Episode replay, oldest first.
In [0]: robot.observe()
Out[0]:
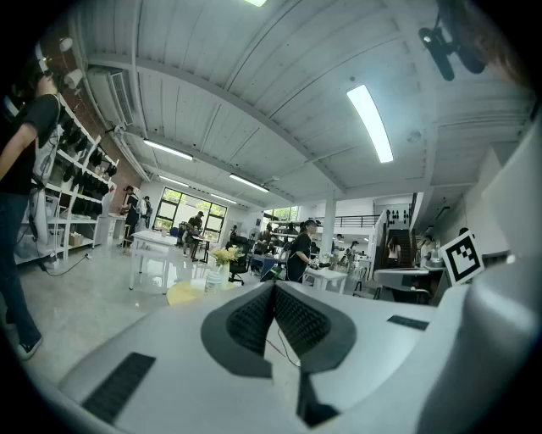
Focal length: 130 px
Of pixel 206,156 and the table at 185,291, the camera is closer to the table at 185,291.
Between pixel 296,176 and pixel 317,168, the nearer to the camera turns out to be pixel 317,168.
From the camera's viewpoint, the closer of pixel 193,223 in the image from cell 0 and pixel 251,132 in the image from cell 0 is pixel 251,132 in the image from cell 0.
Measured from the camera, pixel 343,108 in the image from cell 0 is 1.21m away.
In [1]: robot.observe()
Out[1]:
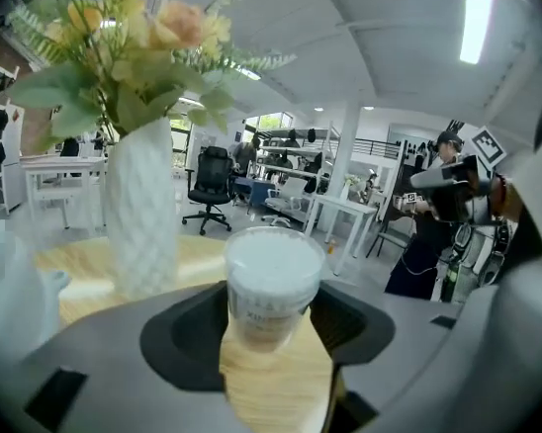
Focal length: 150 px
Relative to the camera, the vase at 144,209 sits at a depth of 0.09m.
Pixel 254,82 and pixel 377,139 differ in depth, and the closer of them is pixel 254,82.
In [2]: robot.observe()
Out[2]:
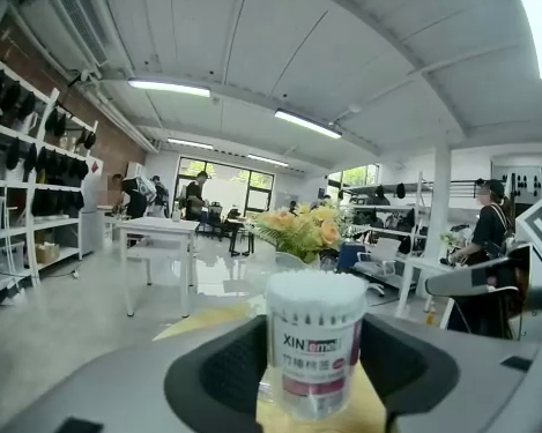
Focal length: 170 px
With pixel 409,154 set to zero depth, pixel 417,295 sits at -0.67m.
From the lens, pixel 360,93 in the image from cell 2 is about 2.01m away.
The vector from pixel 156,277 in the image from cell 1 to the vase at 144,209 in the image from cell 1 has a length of 0.07m.
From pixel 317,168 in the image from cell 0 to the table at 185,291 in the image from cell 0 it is 2.65m.
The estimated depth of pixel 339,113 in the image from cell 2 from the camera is 2.61m.
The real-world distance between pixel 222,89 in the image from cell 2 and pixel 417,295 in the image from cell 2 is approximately 4.57m.
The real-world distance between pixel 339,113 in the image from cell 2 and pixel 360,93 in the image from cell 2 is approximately 0.61m.
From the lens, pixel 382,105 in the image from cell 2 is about 2.04m away.
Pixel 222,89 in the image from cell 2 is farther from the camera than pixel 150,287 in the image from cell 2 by 0.63m.
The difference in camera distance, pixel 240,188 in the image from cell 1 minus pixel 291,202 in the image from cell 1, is 0.68m.
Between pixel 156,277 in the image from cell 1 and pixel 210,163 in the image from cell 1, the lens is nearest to pixel 156,277 in the image from cell 1.
